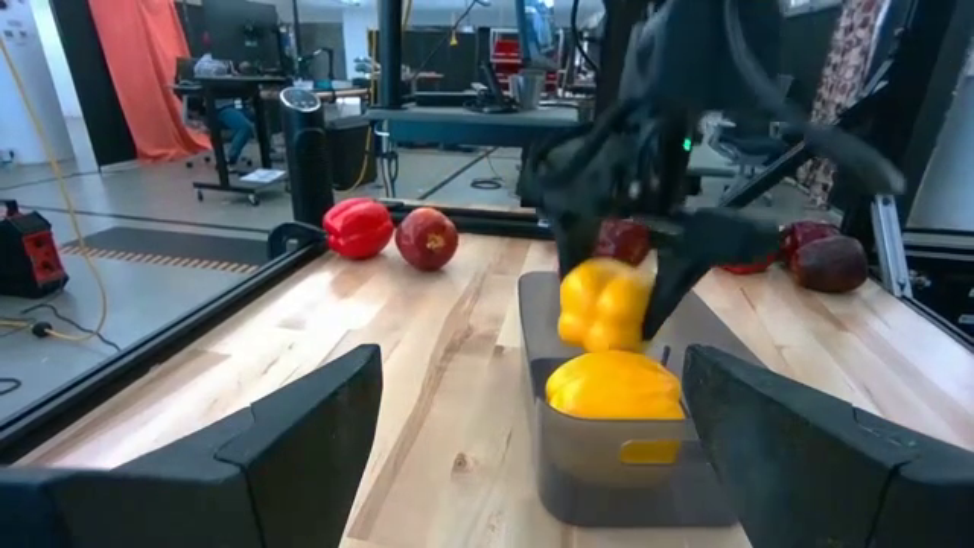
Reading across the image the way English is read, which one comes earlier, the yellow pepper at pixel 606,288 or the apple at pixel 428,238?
the apple
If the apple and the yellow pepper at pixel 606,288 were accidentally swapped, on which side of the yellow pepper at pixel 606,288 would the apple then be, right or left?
right
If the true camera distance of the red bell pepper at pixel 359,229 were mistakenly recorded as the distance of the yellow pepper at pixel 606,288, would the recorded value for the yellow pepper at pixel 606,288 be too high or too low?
too high
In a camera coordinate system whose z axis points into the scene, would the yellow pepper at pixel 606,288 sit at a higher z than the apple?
no
